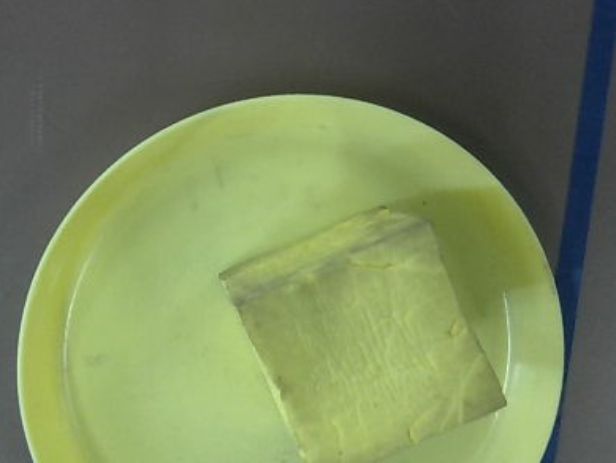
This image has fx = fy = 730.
* **point (494, 284) z distance from camera:** 26.3 centimetres
* **farther of point (152, 61) and point (388, 436):** Point (152, 61)
* **camera depth of point (182, 43):** 24.4 centimetres
* **range to point (159, 222):** 24.7 centimetres
* **point (461, 362) z-depth:** 21.0 centimetres
* **viewer distance to point (122, 214):** 24.2 centimetres
